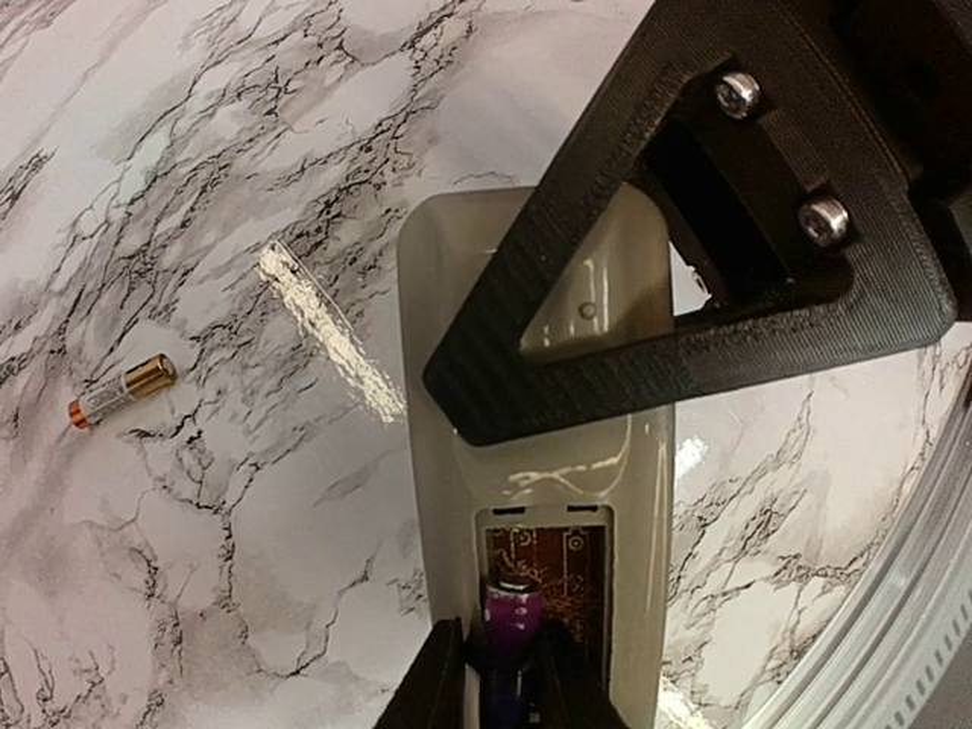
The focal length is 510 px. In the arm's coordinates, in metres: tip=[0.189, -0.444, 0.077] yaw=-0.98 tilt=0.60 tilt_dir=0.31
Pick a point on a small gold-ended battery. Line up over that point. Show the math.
Small gold-ended battery: at (107, 398)
Where the gripper would land: (500, 641)
Offset right in the image ≈ -0.122 m
Offset up in the image ≈ 0.054 m
Image right, in the arm's axes = (cos(yaw), sin(yaw)) = (cos(-0.98), sin(-0.98)) = (0.557, -0.830)
Image up, in the arm's axes = (-sin(yaw), cos(yaw)) = (0.830, 0.557)
Move = offset right * image right + offset up * image up = -0.122 * (0.557, -0.830) + 0.054 * (0.830, 0.557) = (-0.023, 0.131) m
Goal = tip + move = (0.189, -0.444) + (-0.023, 0.131) = (0.166, -0.313) m
Length of the move = sqrt((-0.023)^2 + 0.131^2) = 0.133 m
Lined up to begin with (within 0.02 m)? 0.133 >= 0.02, so no
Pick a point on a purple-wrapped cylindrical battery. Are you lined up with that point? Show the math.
Purple-wrapped cylindrical battery: at (514, 603)
Where the gripper would land: (500, 641)
Offset right in the image ≈ 0.000 m
Offset up in the image ≈ 0.011 m
Image right, in the arm's axes = (cos(yaw), sin(yaw)) = (cos(-0.98), sin(-0.98)) = (0.557, -0.830)
Image up, in the arm's axes = (-sin(yaw), cos(yaw)) = (0.830, 0.557)
Move = offset right * image right + offset up * image up = 0.000 * (0.557, -0.830) + 0.011 * (0.830, 0.557) = (0.009, 0.006) m
Goal = tip + move = (0.189, -0.444) + (0.009, 0.006) = (0.198, -0.438) m
Length of the move = sqrt(0.009^2 + 0.006^2) = 0.011 m
Lined up (within 0.02 m)? 0.011 < 0.02, so yes
